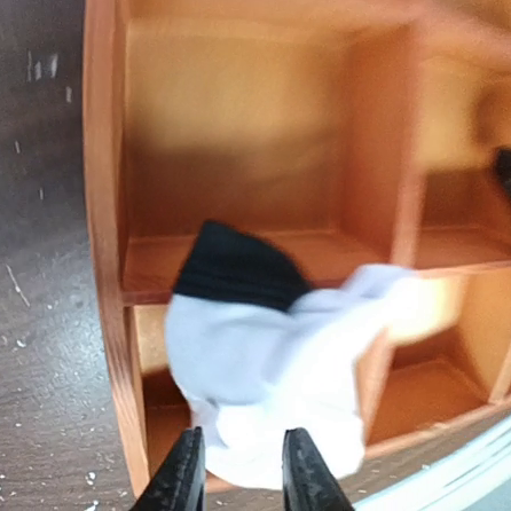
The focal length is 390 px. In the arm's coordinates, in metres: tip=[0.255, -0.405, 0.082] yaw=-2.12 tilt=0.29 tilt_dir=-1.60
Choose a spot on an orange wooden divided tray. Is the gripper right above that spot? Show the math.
Orange wooden divided tray: pixel (104, 190)
Where the gripper would land: (238, 433)
Error right in the image ~ -0.028 m
Error up in the image ~ 0.065 m
Image right, in the arm's axes = (cos(yaw), sin(yaw)) = (cos(-2.12), sin(-2.12)) = (-0.522, -0.853)
Image up, in the arm's axes = (-sin(yaw), cos(yaw)) = (0.853, -0.522)
Move = error right * image right + error up * image up = -0.028 * (-0.522, -0.853) + 0.065 * (0.853, -0.522) = (0.070, -0.010) m
New position = tip + move = (0.255, -0.405) + (0.070, -0.010) = (0.325, -0.415) m
Length of the move = sqrt(0.070**2 + (-0.010)**2) = 0.071 m
Lined up (within 0.02 m)? 0.071 >= 0.02, so no
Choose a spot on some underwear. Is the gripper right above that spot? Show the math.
Underwear: pixel (274, 385)
Where the gripper would land: (238, 433)
Error right in the image ~ 0.009 m
Error up in the image ~ 0.017 m
Image right, in the arm's axes = (cos(yaw), sin(yaw)) = (cos(-2.12), sin(-2.12)) = (-0.522, -0.853)
Image up, in the arm's axes = (-sin(yaw), cos(yaw)) = (0.853, -0.522)
Move = error right * image right + error up * image up = 0.009 * (-0.522, -0.853) + 0.017 * (0.853, -0.522) = (0.010, -0.017) m
New position = tip + move = (0.255, -0.405) + (0.010, -0.017) = (0.265, -0.422) m
Length of the move = sqrt(0.010**2 + (-0.017)**2) = 0.01972 m
Lined up (within 0.02 m)? 0.01972 < 0.02, so yes
